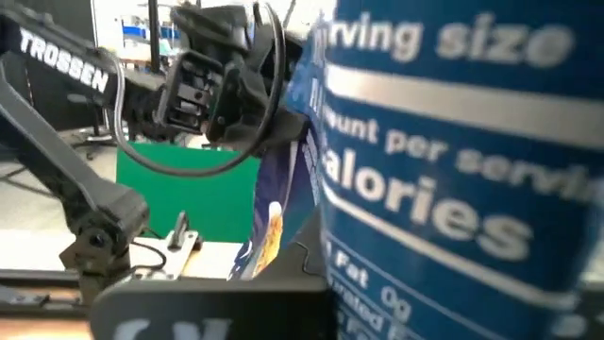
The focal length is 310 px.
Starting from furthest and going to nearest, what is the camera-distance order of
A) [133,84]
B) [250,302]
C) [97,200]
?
[97,200] → [133,84] → [250,302]

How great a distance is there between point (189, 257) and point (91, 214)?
0.489ft

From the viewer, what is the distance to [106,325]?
3.5 cm

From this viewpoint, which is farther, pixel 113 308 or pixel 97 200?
pixel 97 200

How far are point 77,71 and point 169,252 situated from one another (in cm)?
26.7

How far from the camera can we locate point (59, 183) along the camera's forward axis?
354mm

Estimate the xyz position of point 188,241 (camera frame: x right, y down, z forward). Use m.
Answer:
(-0.177, 0.115, 0.481)

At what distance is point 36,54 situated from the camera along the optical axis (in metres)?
0.309

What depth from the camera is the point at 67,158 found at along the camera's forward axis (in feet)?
1.169

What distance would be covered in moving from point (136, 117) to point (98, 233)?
6.39 inches

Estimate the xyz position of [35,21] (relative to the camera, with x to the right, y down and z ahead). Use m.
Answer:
(-0.265, -0.147, 0.303)

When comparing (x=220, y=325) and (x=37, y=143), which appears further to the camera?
(x=37, y=143)

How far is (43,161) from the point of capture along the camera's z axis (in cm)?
34.6

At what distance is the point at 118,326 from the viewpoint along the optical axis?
0.116 ft

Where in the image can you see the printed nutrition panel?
(453, 161)

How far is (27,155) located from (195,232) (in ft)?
0.795

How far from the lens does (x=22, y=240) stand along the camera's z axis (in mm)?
453

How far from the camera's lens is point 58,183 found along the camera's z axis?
1.161ft
